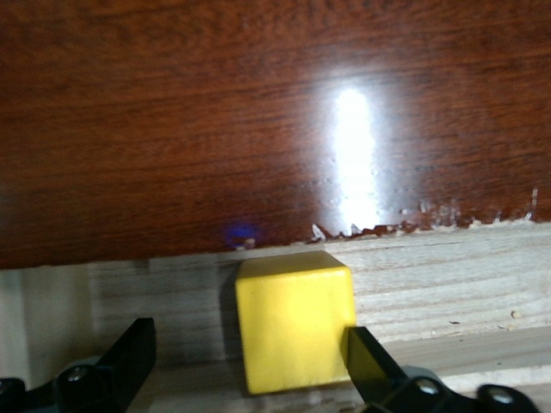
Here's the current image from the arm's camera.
<question>how should the end effector move to reach the block near (x=297, y=317), relative to itself
[inches]</question>
<answer>0.8 inches right / 0.6 inches up / 0.7 inches back.</answer>
